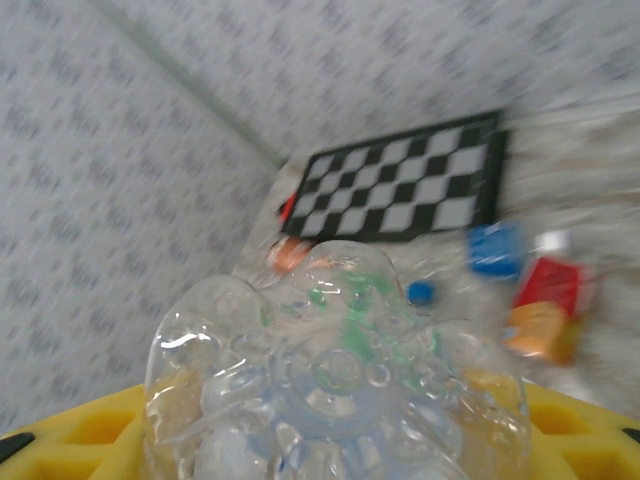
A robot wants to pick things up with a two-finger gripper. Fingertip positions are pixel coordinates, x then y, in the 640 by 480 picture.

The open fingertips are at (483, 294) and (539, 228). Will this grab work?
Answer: No

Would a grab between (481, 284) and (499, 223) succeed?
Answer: Yes

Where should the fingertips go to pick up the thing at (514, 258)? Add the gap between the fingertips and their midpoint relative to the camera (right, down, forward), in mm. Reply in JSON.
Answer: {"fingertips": [[472, 285], [491, 221]], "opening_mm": 79, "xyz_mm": [174, 14, 422]}

